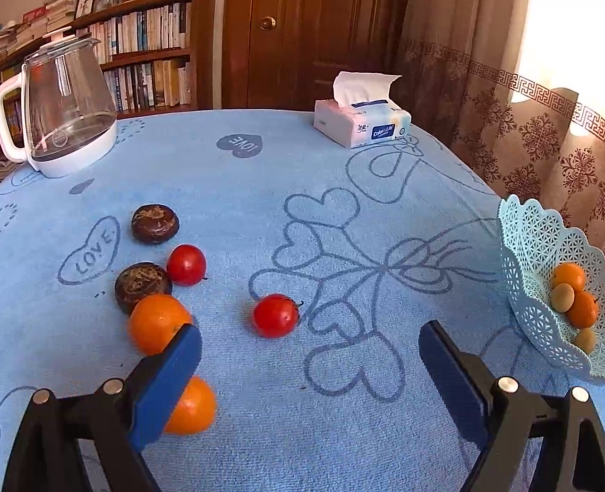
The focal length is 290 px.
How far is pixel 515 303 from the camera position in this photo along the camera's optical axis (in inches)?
6.30

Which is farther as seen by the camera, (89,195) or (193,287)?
(89,195)

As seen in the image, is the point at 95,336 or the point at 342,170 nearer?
the point at 95,336

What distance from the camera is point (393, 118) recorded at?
38.9 centimetres

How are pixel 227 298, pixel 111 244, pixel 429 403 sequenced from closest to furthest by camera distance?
pixel 429 403
pixel 227 298
pixel 111 244

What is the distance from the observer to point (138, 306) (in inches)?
5.67

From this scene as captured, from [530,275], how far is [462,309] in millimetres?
116

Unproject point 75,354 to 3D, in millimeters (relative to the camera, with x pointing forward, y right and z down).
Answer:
(141, -154, 73)

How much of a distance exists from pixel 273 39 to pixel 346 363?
4.458 feet

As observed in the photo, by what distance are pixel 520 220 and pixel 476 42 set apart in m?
0.888

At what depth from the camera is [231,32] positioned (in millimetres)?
1030

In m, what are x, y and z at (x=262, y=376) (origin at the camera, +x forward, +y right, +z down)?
(0.156, -0.023, 0.076)

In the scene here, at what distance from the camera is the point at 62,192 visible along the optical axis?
10.16 inches

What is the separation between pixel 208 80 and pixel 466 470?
1426 millimetres

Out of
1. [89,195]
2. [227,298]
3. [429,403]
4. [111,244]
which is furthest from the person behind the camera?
[89,195]

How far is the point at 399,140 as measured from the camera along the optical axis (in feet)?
1.405

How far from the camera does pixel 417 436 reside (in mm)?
131

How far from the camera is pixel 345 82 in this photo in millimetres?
358

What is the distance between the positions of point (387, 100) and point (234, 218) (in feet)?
1.063

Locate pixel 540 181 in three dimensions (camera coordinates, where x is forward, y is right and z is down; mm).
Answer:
(608, 678, -183)

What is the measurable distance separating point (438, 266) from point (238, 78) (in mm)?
1314

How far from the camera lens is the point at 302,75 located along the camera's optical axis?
1187mm

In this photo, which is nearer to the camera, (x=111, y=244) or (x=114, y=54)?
(x=111, y=244)
